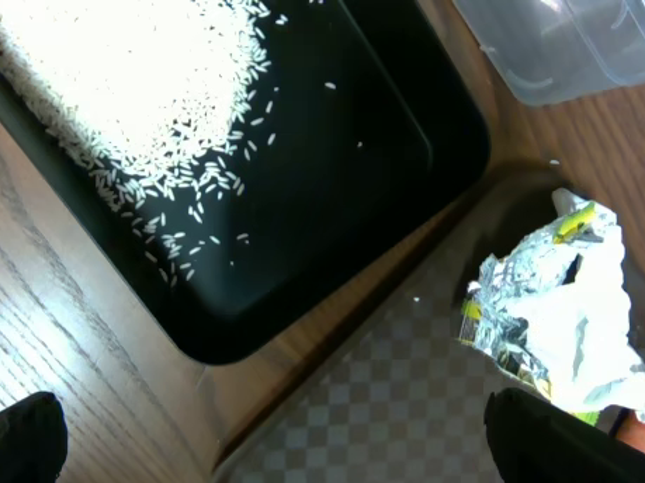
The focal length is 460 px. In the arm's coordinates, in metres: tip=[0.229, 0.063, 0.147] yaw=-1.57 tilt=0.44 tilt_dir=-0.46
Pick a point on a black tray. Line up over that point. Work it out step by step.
Black tray: at (377, 155)
Spot straight below the gripper: (213, 296)
Gap right in the picture ≈ 0.091 m
Gap up in the picture ≈ 0.078 m
Picture right, in the arm's axes = (cos(yaw), sin(yaw)) = (cos(-1.57), sin(-1.57)) = (0.001, -1.000)
Picture up, in the arm's axes = (-sin(yaw), cos(yaw)) = (1.000, 0.001)
Move = gap right × picture right + gap up × picture up = 0.091 × (0.001, -1.000) + 0.078 × (1.000, 0.001) = (0.078, -0.091) m
Target = tip + move = (0.229, 0.063) + (0.078, -0.091) = (0.307, -0.028) m
Distance to move = √(0.078² + (-0.091)²) = 0.120 m
Lined up to begin with (within 0.02 m)? 0.120 ≥ 0.02, so no
